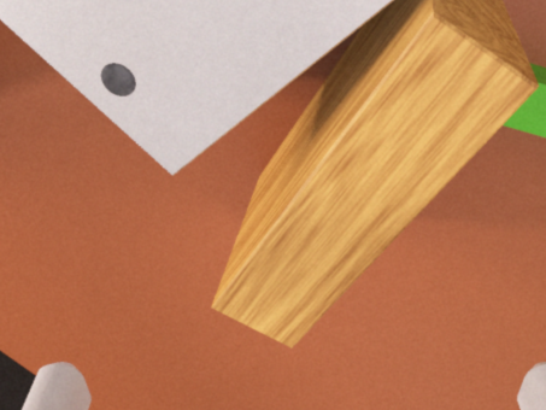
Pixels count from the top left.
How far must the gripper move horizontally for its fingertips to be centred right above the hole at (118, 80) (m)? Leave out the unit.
0.064
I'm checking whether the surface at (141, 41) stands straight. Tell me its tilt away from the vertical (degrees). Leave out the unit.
90
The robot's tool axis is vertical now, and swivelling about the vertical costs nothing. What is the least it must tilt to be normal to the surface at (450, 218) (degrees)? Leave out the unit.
0
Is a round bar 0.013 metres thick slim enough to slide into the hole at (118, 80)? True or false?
False
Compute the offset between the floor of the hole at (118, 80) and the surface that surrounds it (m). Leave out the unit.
0.013
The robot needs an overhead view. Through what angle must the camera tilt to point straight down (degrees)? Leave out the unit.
37
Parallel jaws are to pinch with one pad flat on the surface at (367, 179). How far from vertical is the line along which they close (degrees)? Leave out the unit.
0
